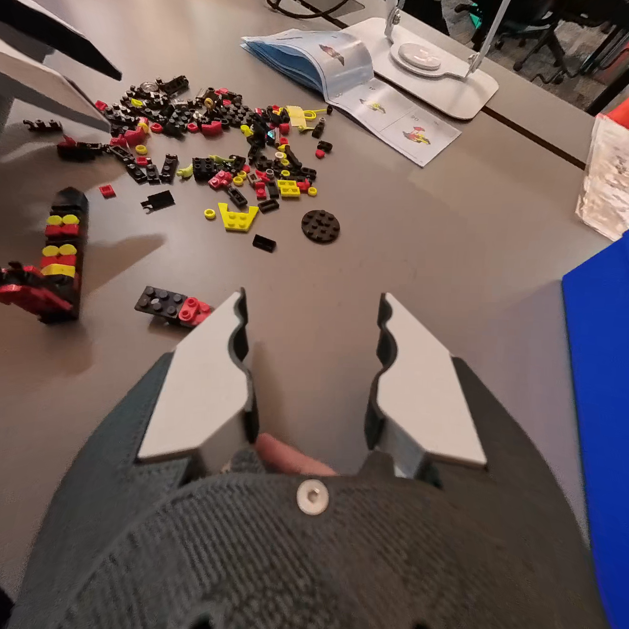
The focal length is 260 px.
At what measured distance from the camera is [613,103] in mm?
2394

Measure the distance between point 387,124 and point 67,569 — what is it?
0.386 m

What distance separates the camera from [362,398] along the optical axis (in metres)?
0.165

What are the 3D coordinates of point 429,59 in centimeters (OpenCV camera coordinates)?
(16.0, -35.5, 36.8)

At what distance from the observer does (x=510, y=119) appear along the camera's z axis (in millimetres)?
362

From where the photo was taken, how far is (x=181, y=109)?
0.243 m

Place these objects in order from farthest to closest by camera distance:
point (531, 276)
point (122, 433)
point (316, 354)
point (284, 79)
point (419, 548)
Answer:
point (284, 79)
point (531, 276)
point (316, 354)
point (122, 433)
point (419, 548)

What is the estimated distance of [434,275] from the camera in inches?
8.63

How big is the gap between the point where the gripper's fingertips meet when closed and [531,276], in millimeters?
215

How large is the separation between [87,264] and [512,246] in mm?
346

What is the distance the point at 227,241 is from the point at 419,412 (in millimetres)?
176

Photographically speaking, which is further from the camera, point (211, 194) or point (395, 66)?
point (395, 66)

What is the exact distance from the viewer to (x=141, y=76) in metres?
0.260

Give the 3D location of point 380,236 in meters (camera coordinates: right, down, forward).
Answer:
(0.057, -0.067, 0.227)

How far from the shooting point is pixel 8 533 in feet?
0.371

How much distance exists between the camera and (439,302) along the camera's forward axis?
20.8cm

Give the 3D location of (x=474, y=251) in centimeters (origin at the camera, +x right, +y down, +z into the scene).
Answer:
(14.5, -5.7, 23.9)

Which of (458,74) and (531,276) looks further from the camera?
(458,74)

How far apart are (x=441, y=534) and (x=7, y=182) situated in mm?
303

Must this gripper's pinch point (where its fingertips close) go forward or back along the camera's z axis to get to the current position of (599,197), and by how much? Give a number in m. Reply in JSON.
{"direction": "forward", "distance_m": 0.160}

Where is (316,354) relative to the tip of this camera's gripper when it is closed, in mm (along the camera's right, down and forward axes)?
(1, 40, 20)

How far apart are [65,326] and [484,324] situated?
282mm

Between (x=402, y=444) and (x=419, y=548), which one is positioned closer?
(x=419, y=548)

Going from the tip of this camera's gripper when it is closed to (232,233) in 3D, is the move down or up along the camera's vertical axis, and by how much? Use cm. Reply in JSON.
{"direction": "up", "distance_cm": 4.7}

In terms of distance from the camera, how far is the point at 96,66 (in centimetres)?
18.6

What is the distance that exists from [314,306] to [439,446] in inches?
5.25

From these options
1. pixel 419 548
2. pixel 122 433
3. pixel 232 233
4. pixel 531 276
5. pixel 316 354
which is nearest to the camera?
pixel 419 548
